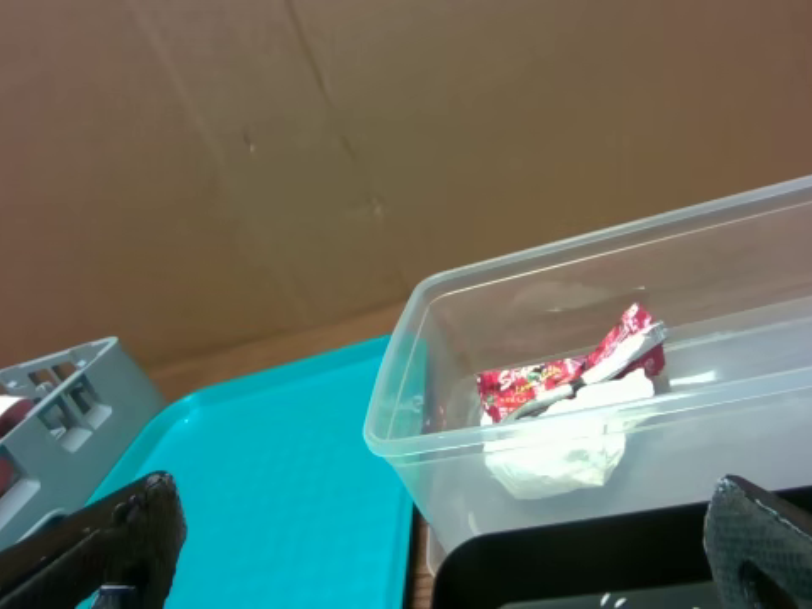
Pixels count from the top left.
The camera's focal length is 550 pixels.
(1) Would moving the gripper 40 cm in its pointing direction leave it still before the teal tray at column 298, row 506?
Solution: No.
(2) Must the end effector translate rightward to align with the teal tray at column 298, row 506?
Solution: No.
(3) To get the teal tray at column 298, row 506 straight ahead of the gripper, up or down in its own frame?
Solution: Down.
